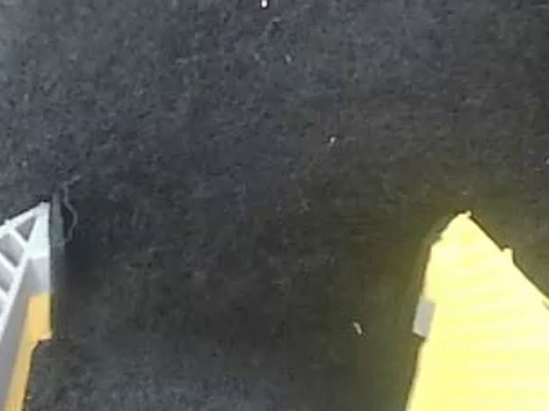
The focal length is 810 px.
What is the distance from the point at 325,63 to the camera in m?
0.124

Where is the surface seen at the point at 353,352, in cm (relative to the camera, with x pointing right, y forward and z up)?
(1.2, 13.6, -2.3)

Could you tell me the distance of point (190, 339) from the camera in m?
0.135

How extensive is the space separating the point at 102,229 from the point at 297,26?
0.044 metres

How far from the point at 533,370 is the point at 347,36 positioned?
0.178 ft

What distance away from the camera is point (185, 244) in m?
0.130

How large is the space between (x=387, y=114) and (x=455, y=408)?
50mm

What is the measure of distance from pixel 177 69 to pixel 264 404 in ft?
0.186

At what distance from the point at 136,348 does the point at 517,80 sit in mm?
73

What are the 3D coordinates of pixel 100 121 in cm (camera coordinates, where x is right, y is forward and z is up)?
(-2.7, 12.3, 1.3)

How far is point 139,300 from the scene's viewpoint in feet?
0.434

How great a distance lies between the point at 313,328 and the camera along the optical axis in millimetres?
135

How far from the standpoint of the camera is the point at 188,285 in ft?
0.433

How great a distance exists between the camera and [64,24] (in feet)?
0.389

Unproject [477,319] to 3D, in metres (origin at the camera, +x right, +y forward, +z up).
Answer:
(0.024, 0.103, -0.013)

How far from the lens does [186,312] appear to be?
13.3 centimetres

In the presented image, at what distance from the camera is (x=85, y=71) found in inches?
4.75

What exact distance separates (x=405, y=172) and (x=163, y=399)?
54mm
